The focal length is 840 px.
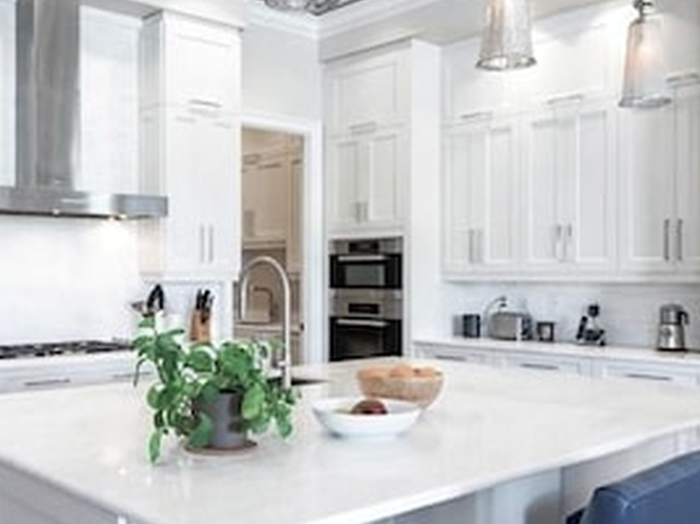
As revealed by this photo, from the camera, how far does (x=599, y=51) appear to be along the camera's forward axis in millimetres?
4864

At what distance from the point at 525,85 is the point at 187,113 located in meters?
2.02

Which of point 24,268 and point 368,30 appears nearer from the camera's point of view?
point 24,268

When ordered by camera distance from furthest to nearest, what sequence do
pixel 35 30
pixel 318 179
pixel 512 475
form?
pixel 318 179
pixel 35 30
pixel 512 475

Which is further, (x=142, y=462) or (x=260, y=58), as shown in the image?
(x=260, y=58)

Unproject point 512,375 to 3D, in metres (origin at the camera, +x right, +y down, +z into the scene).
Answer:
(0.59, 0.42, 3.16)

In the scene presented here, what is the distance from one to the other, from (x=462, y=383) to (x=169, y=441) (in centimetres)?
133

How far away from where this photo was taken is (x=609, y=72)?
4.81 metres

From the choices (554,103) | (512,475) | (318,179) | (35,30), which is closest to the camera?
(512,475)

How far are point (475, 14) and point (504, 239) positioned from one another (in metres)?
1.34

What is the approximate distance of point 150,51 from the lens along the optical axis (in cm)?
482

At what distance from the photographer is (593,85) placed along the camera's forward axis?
16.0ft

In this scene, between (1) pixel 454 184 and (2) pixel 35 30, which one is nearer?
(2) pixel 35 30

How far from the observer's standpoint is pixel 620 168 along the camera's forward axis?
188 inches

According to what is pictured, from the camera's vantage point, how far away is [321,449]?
1863 millimetres

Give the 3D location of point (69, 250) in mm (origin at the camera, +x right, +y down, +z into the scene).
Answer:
(-1581, -66, 4612)

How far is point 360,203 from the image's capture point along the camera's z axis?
570 cm

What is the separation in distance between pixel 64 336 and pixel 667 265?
3.26 metres

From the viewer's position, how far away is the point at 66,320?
460cm

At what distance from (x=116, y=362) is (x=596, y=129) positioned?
9.54ft

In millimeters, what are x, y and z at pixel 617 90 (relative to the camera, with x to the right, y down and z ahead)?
(1423, -923, 4766)

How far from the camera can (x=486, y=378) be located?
3087 mm

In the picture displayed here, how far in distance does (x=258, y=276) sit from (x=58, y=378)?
9.41ft
